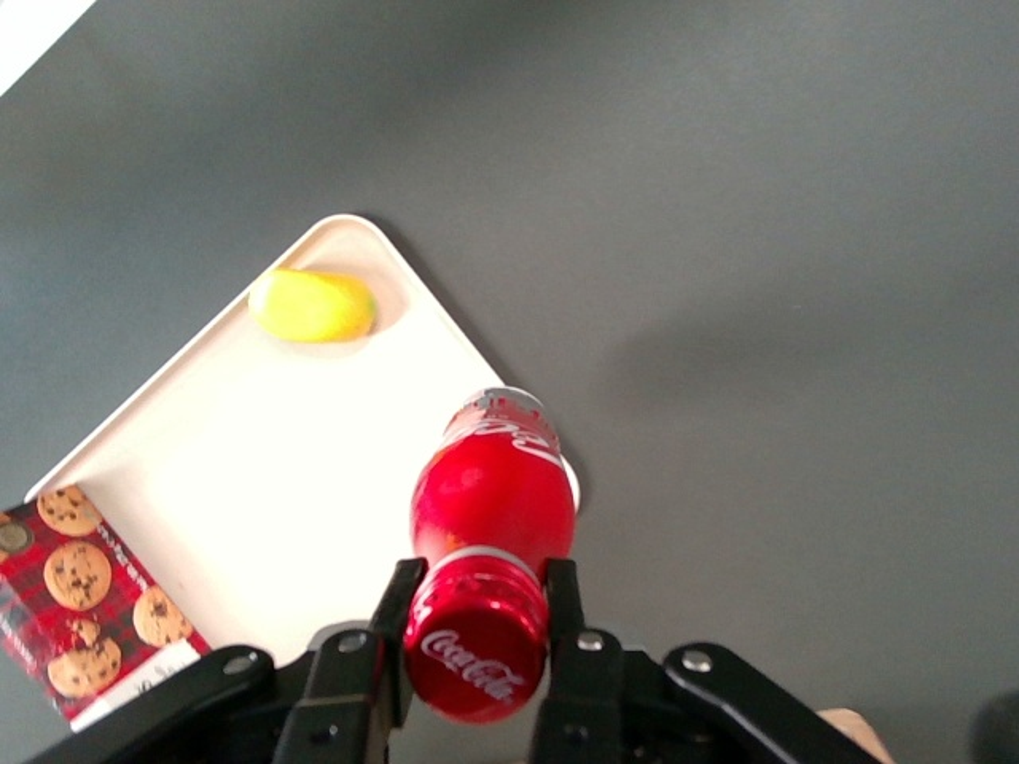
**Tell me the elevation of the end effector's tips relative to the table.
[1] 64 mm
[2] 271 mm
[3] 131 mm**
[2] 271 mm

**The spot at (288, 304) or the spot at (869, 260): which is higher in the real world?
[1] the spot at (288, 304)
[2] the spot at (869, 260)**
[1] the spot at (288, 304)

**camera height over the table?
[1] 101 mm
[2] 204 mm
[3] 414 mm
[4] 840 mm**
[3] 414 mm

